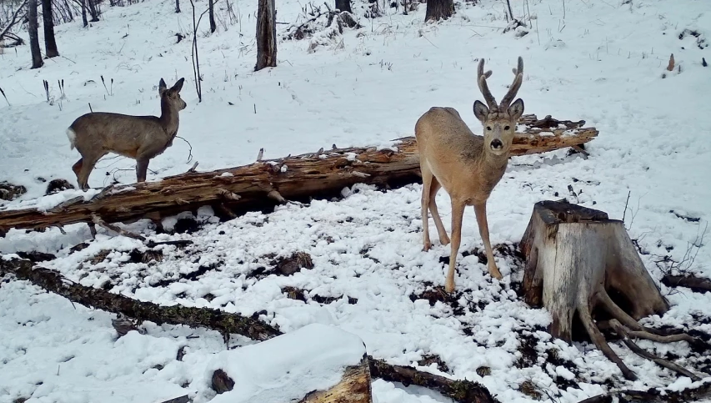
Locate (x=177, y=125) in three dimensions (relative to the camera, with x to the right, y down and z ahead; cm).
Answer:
(-255, -109, 758)

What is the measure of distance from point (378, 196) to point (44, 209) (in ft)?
12.0

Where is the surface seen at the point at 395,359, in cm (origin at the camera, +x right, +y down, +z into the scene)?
(27, 108, 356)

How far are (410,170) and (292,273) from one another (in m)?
2.60

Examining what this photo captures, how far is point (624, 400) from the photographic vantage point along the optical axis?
290 centimetres

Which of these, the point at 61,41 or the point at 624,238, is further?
the point at 61,41

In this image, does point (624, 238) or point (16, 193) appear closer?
point (624, 238)

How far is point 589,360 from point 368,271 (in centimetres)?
198

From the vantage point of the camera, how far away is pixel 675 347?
3.58 metres

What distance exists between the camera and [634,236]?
16.2 ft

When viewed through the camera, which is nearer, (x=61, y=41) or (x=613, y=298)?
(x=613, y=298)

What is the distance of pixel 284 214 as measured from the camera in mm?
6035

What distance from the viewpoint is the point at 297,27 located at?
50.3 feet

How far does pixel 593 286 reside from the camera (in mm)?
3995

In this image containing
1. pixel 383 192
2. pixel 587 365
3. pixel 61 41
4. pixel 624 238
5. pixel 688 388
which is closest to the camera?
pixel 688 388

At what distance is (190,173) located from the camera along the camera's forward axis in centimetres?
611

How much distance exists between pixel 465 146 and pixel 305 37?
37.5 ft

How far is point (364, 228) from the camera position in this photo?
561 cm

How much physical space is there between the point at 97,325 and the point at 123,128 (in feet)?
12.3

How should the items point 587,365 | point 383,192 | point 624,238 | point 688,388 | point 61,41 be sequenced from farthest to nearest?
point 61,41 → point 383,192 → point 624,238 → point 587,365 → point 688,388

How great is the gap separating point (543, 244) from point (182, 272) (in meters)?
3.22

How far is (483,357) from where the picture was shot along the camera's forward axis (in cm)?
354

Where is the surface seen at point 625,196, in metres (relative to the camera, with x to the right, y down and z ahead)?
(3.04, -0.06, 5.80)
